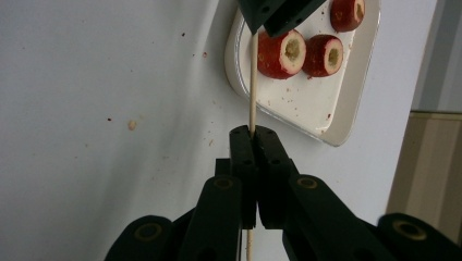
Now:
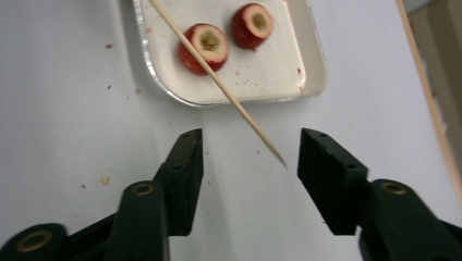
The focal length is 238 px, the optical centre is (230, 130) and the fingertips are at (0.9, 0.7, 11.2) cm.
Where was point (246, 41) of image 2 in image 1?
[313, 67]
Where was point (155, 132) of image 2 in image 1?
[198, 103]
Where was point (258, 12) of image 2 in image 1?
[337, 49]
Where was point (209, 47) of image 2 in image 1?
[287, 54]
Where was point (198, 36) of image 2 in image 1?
[288, 39]
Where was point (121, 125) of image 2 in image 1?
[174, 78]
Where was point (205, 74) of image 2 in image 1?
[268, 75]
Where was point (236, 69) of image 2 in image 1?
[289, 85]
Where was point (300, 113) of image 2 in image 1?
[314, 154]
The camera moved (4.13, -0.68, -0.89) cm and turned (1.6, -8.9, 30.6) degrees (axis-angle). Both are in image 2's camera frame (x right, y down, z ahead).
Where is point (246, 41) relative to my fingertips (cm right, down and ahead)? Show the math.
In image 1: (313, 67)
Lens distortion: small
With the camera's turn undone = (313, 67) rotated by (-1.6, 8.9, -30.6) degrees = (309, 26)
Disparity in x = 309 - 246 = 63 px
Pixels from centre = 309 - 230 = 79 px
Depth = (focal length * move right - pixels from centre * move ahead) / disparity = (238 * 4.13 - 79 * (-0.89)) / 63 = (982.94 - (-70.31)) / 63 = 1053.25 / 63 = 16.7 cm
Right of the camera = (x - centre x) * depth / focal length = (246 - 230) * 16.7 / 238 = 1.1 cm
Down from the camera = (y - centre y) * depth / focal length = (41 - 130) * 16.7 / 238 = -6.2 cm
From the fingertips = (right, down, depth) - fingertips = (1.1, -6.2, 16.7) - (0.9, 0.7, 11.2) = (0.2, -6.9, 5.5) cm
Would closing now pinch that exact spot? no
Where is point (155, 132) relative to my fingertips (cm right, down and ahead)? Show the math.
In image 1: (198, 103)
Lens distortion: small
With the camera's turn undone = (198, 103) rotated by (-1.6, 8.9, -30.6) degrees = (226, 120)
Disparity in x = 226 - 155 = 71 px
Pixels from centre = 226 - 230 = -4 px
Depth = (focal length * move right - pixels from centre * move ahead) / disparity = (238 * 4.13 - (-4) * (-0.89)) / 71 = (982.94 - 3.56) / 71 = 979.38 / 71 = 13.8 cm
Right of the camera = (x - centre x) * depth / focal length = (155 - 230) * 13.8 / 238 = -4.3 cm
Down from the camera = (y - centre y) * depth / focal length = (132 - 130) * 13.8 / 238 = 0.1 cm
From the fingertips = (right, down, depth) - fingertips = (-4.3, 0.1, 13.8) - (0.9, 0.7, 11.2) = (-5.2, -0.6, 2.6) cm
Would closing now pinch that exact spot? no
